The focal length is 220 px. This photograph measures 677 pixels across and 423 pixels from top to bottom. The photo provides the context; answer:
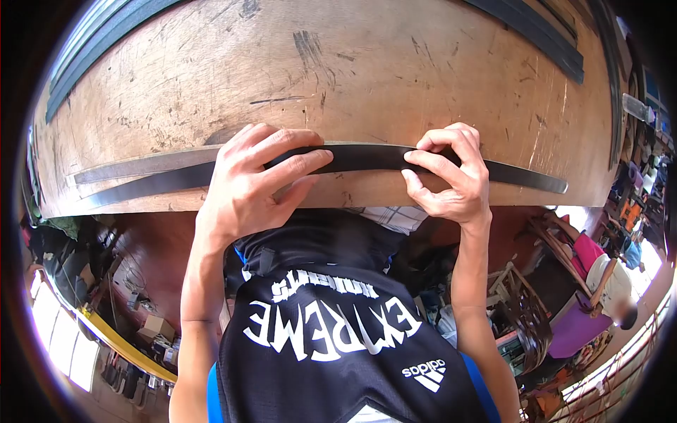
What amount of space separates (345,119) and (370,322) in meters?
0.259

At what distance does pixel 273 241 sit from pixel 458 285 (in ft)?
1.176

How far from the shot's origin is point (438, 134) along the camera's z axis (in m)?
0.205

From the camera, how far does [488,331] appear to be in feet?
0.884

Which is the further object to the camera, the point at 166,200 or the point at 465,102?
the point at 166,200

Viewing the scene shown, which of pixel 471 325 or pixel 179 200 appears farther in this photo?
pixel 471 325

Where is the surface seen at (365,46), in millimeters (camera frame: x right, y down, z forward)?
(15, -167, 170)

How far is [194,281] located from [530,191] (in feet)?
1.841

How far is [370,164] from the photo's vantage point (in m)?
0.246

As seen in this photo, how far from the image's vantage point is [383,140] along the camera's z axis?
23.2cm

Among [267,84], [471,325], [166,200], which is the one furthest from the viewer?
[471,325]

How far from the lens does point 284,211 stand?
0.203 metres

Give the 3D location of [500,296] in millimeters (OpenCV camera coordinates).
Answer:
(1610, 909, 1798)

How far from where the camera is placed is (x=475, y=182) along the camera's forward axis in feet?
0.629

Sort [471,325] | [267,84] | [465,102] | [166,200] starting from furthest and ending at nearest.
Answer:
[471,325]
[166,200]
[465,102]
[267,84]

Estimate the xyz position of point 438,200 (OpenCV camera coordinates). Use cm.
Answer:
(10.1, -1.3, 23.5)

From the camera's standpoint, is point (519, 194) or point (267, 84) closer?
point (267, 84)

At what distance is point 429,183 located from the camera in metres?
0.264

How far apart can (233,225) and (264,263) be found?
0.185 m

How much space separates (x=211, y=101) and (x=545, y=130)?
47.9 cm

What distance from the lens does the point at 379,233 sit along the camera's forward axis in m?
0.441

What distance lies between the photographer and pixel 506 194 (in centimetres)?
29.3

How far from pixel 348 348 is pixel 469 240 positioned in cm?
21.3
